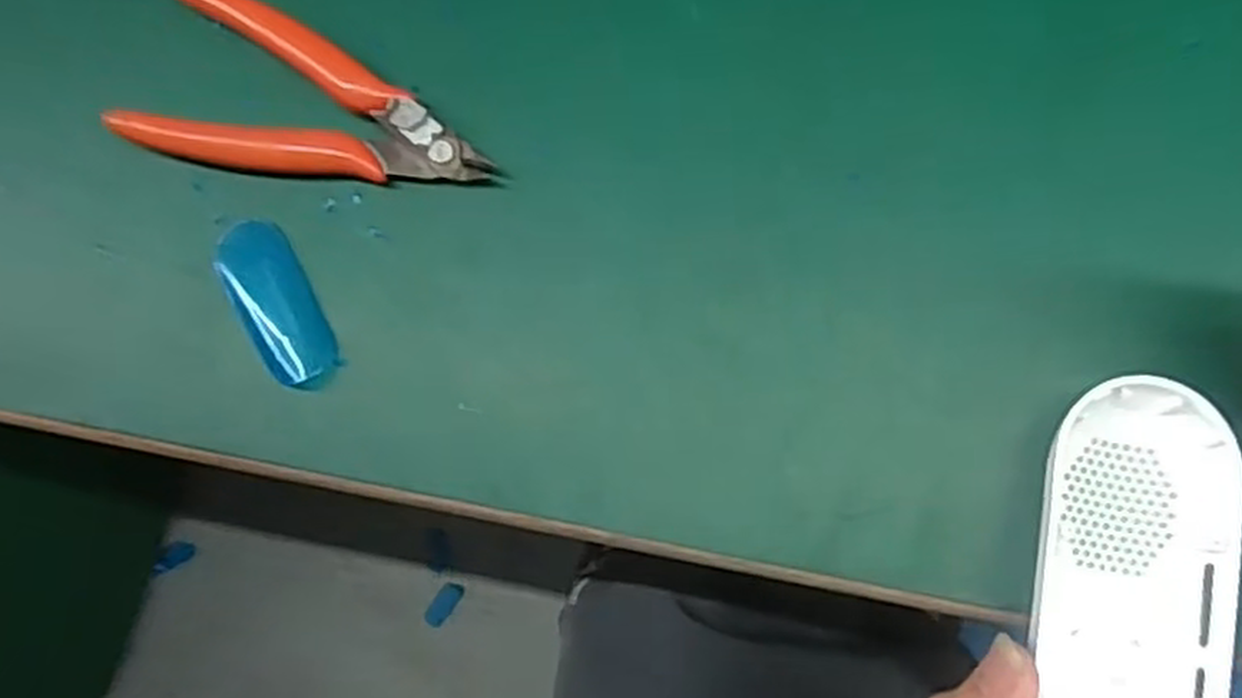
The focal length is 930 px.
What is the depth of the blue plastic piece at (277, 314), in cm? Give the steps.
Edges: (235, 224), (319, 386)
Actual size ≈ 5.9 cm
Size in pixels = sqrt((319 - 235)^2 + (386 - 224)^2) = 182 px
Distance from the camera = focal length * actual size / size in pixels = 930 * 5.9 / 182 = 30.1 cm
